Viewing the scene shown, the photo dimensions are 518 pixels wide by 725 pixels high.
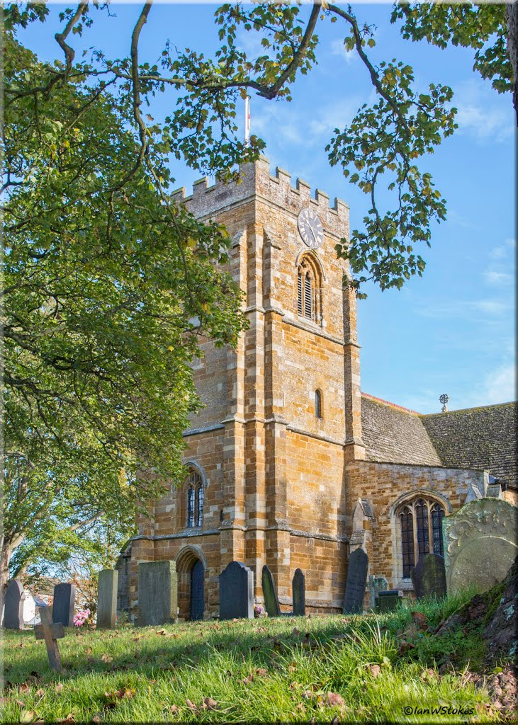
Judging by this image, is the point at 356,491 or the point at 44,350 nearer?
the point at 44,350

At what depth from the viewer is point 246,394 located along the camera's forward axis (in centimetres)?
2342

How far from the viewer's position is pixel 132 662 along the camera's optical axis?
305 inches

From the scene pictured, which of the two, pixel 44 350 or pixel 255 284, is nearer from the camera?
pixel 44 350

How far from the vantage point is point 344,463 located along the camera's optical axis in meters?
26.1

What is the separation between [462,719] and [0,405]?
1105 cm

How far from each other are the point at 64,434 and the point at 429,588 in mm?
8051

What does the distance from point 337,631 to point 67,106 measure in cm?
756

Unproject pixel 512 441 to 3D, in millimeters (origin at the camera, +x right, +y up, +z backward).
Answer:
(9466, -2948, -27906)

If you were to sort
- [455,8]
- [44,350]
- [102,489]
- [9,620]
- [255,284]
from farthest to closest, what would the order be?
1. [255,284]
2. [9,620]
3. [102,489]
4. [44,350]
5. [455,8]

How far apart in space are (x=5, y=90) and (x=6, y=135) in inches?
130

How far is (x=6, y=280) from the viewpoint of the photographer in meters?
13.2

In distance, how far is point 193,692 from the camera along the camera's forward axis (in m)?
5.60

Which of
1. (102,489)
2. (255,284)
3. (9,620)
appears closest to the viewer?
(102,489)

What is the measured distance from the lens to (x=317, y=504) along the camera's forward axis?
2430 centimetres

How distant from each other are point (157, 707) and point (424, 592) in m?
8.29

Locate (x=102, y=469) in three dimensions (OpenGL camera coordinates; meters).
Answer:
(-3.06, -2.10, -14.61)

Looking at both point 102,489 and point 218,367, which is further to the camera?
point 218,367

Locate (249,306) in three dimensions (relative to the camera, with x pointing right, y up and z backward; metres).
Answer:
(-0.29, 1.78, -23.91)

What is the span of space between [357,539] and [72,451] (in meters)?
13.2

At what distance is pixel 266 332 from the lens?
24094 millimetres

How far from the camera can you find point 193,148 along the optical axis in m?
10.1

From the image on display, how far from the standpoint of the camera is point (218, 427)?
2352 centimetres
